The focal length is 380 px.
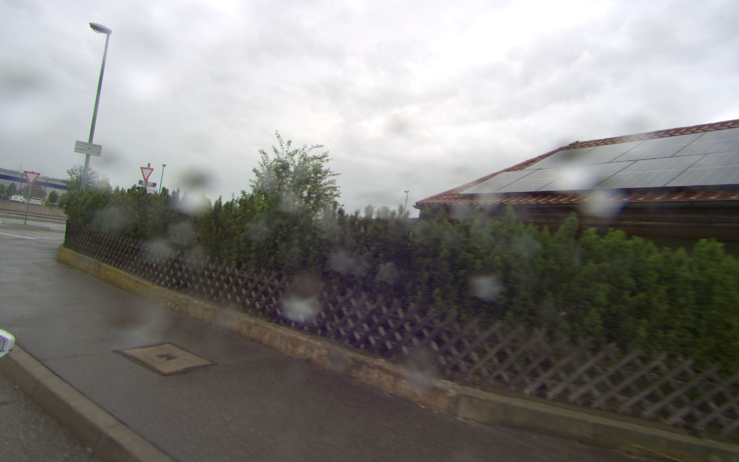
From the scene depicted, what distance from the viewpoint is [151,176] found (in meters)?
19.4

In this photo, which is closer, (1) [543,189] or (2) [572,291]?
(2) [572,291]

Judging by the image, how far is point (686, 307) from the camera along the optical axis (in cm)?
347

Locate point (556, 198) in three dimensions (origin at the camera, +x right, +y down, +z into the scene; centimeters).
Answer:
(348, -77, 714)

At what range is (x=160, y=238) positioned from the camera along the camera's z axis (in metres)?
6.59

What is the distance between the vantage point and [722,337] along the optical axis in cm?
342

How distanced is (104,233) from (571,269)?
925cm

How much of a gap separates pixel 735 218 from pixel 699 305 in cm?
214

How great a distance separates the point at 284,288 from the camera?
4944 millimetres

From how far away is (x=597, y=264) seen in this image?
3679mm

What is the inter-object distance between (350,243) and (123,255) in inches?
187

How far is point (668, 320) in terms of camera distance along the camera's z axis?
349 cm

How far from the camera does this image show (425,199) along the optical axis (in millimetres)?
9769

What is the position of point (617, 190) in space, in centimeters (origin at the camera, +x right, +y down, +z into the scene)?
(400, -79, 616)

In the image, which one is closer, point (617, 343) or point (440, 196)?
point (617, 343)

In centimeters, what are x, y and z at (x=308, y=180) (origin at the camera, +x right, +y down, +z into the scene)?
(-159, -149, 975)

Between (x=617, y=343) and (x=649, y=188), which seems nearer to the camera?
(x=617, y=343)

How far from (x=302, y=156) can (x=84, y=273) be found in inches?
210

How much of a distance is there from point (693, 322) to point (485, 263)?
189 cm

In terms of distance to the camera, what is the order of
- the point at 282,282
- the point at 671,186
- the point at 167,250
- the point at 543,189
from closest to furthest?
the point at 282,282 < the point at 671,186 < the point at 167,250 < the point at 543,189

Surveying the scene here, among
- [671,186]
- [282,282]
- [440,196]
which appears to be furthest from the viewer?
[440,196]

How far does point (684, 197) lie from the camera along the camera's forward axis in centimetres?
538

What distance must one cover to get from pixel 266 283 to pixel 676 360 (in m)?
4.28
